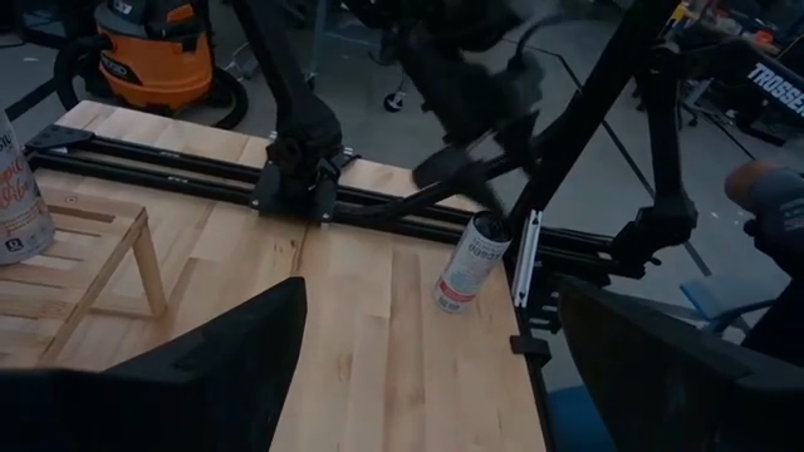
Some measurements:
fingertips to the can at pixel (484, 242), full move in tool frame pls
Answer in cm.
It's 8.5 centimeters to the right, 12.8 centimeters down and 36.5 centimeters forward in the gripper's frame.
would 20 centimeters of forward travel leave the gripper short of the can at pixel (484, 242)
Yes
